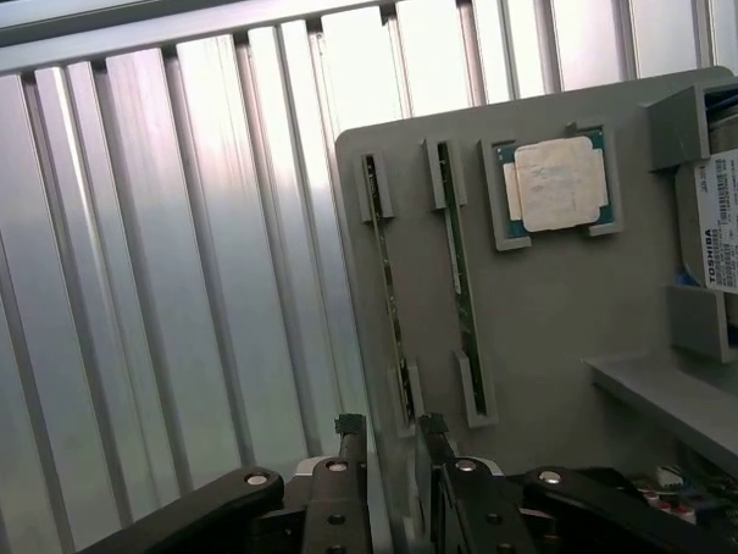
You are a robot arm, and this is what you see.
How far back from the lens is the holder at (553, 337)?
around 26 cm
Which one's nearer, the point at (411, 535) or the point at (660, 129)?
the point at (660, 129)
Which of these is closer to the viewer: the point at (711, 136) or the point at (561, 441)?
the point at (711, 136)
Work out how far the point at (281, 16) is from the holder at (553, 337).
around 23 cm
